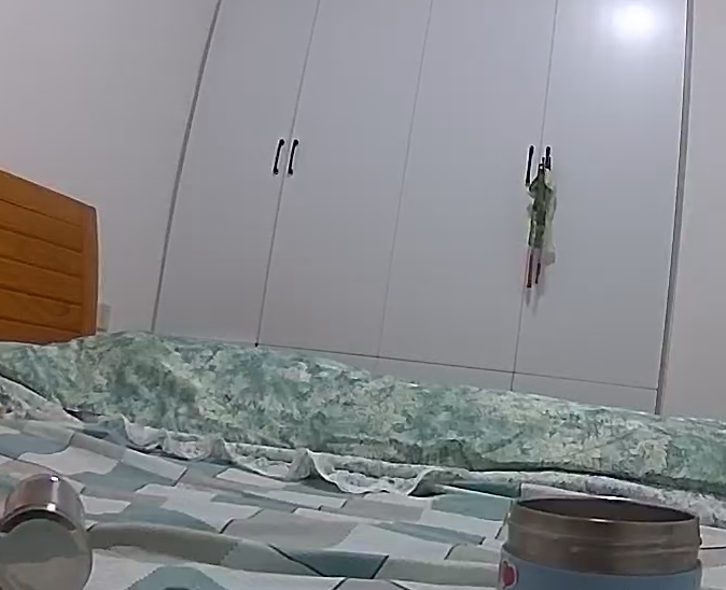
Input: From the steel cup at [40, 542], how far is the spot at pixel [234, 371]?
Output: 1.05 meters
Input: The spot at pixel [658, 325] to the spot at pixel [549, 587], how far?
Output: 2.09 meters
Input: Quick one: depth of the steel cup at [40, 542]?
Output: 0.43 meters
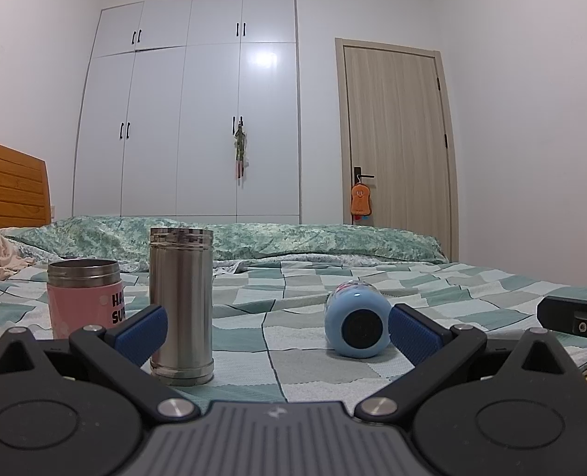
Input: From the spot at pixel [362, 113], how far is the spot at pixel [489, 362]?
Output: 2.54 meters
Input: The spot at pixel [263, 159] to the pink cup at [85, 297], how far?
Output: 2.16 meters
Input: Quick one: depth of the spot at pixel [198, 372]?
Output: 0.30 meters
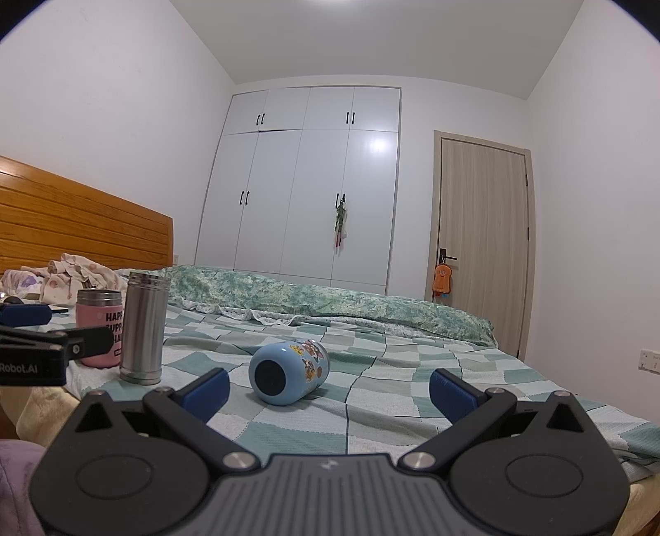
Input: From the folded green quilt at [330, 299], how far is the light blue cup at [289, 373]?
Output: 0.87 meters
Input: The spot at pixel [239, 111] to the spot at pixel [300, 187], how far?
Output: 1.16 meters
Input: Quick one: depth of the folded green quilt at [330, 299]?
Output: 1.23 meters
